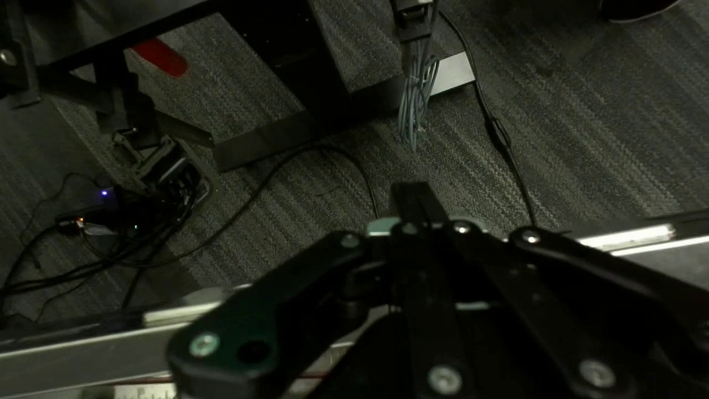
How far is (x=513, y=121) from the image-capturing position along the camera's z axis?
1013mm

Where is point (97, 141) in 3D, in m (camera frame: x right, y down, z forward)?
(-0.756, -0.175, 1.190)

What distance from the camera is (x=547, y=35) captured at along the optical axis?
1.01 meters

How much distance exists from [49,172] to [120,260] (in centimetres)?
35.4

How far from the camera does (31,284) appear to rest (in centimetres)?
119.5

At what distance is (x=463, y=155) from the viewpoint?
3.399 ft

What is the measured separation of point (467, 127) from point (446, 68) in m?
0.16

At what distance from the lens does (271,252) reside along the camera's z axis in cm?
109.3

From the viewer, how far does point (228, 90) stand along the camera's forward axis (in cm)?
114.4

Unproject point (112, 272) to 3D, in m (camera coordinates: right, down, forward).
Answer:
(-0.694, 0.206, 1.161)

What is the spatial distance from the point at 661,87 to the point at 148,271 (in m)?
1.40

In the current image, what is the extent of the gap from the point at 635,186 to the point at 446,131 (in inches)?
17.93

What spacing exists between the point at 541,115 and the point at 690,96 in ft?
1.08

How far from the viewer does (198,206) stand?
1141 mm

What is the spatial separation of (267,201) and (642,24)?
3.387 ft

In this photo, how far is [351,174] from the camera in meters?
1.08

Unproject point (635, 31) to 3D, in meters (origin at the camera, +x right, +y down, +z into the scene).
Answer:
(0.675, -0.407, 0.981)

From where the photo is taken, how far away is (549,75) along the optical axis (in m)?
1.00
